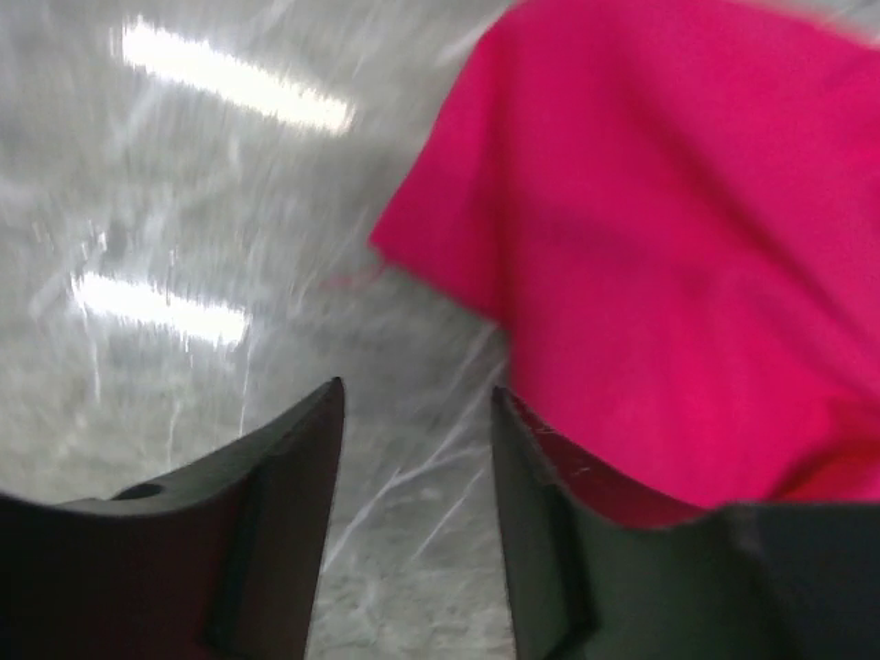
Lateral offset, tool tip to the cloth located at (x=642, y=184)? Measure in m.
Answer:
0.075 metres to the right
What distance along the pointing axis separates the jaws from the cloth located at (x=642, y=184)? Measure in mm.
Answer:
76 millimetres
